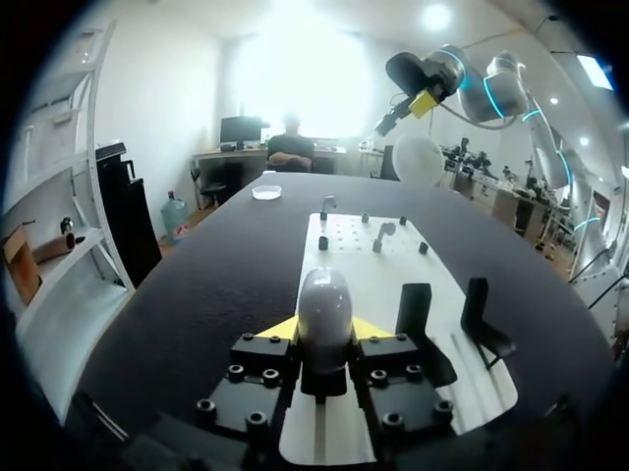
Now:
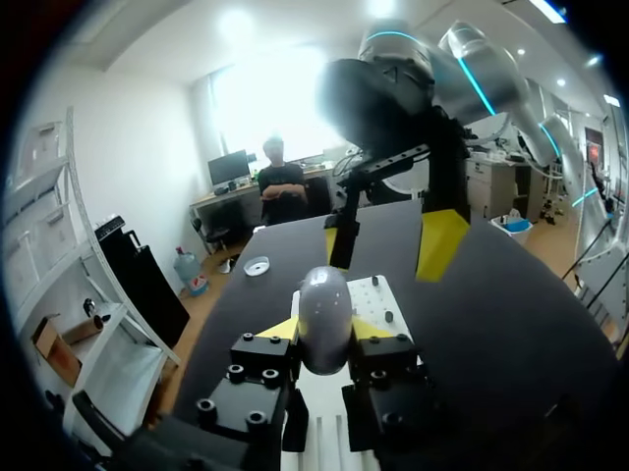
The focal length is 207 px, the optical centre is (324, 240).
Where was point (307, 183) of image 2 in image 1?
[314, 161]
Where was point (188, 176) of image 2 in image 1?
[198, 127]
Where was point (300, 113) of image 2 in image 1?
[325, 95]
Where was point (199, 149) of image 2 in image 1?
[216, 104]
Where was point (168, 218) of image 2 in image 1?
[168, 161]
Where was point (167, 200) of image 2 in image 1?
[172, 144]
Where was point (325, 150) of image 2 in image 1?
[340, 137]
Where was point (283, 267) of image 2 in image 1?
[296, 198]
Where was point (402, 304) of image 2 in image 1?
[431, 246]
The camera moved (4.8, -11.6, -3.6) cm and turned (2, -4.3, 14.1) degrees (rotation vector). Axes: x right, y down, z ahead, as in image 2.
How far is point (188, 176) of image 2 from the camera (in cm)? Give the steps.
Match in image 1: (198, 127)
Lens distortion: too large to triangulate
Estimated depth ≈ 209.5 cm
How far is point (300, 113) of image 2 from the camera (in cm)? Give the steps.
Match in image 1: (325, 95)
Lens distortion: too large to triangulate
Estimated depth ≈ 228.4 cm
